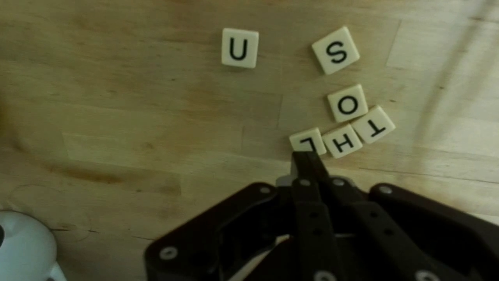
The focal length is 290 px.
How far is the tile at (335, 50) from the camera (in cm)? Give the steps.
Actual size ≈ 1.9 cm
Edges: (318, 59), (353, 42)
Size in pixels = sqrt((353 - 318)^2 + (59 - 42)^2) = 39 px
Depth = focal length * actual size / size in pixels = 290 * 1.9 / 39 = 14.1 cm
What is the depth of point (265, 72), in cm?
16.0
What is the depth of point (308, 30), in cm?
14.6
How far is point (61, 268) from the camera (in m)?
0.29
